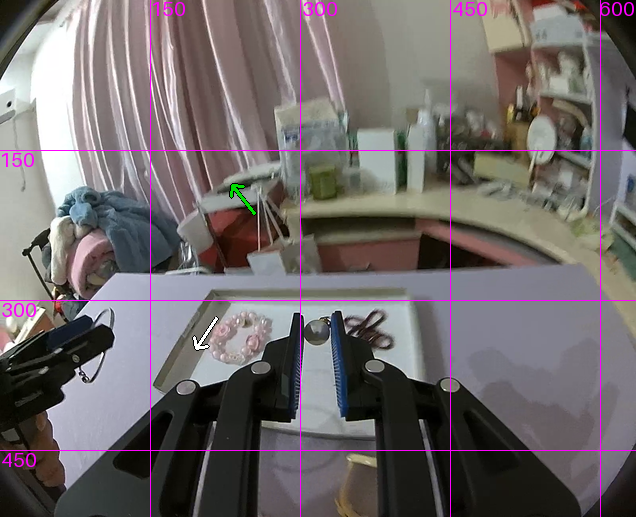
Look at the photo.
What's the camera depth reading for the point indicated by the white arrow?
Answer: 11.7 inches.
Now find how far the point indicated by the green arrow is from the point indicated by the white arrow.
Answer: 23.0 inches.
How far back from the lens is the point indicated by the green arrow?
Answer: 29.2 inches.
